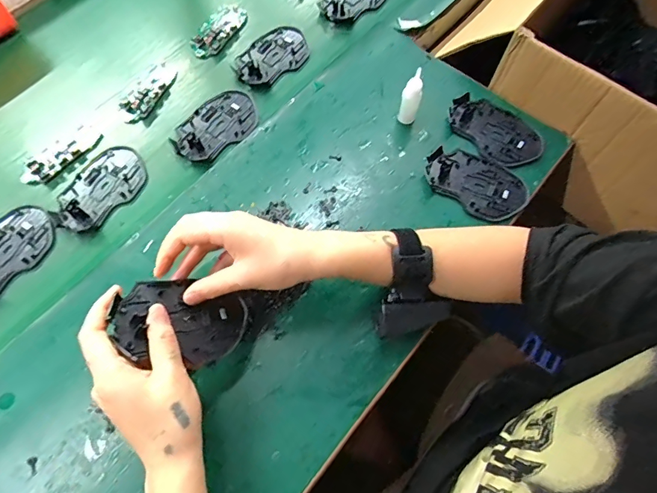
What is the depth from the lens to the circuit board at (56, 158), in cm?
49.5
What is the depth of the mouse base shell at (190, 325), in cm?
36.1
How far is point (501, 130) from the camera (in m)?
0.51
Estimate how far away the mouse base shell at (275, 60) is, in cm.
56.0
